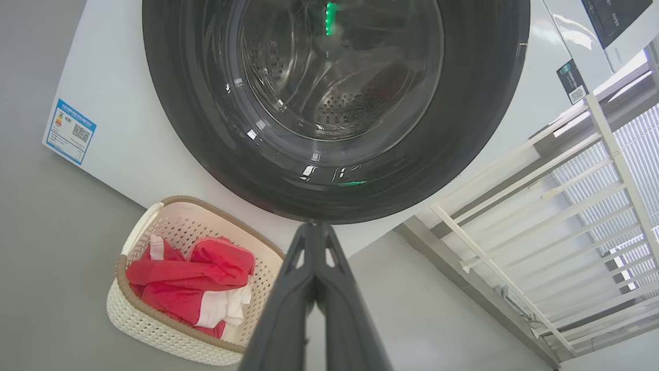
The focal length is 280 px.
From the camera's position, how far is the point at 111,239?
1.530 feet

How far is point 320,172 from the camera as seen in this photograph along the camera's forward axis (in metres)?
0.46

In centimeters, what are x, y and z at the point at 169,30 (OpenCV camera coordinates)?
(-19.5, -19.1, 32.9)

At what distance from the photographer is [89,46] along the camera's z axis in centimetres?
36.4

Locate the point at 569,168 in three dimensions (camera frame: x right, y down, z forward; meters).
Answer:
(1.132, -0.079, 1.357)

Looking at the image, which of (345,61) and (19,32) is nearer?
(345,61)

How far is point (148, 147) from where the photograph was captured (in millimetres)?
453

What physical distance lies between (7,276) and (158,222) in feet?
0.65

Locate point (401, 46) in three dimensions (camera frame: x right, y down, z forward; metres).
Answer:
(0.096, -0.184, 0.374)

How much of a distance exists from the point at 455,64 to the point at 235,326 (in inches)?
21.16

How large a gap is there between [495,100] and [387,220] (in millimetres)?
268

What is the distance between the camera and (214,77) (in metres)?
0.38

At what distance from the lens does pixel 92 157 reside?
1.530ft

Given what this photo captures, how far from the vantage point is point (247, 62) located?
41.2cm

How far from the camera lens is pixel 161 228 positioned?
0.49m

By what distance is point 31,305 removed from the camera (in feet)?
1.11

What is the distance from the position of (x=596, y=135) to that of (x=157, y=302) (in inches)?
65.23

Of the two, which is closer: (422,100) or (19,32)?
(422,100)

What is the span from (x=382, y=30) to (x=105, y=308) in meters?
0.56

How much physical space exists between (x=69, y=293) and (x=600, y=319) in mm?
2529
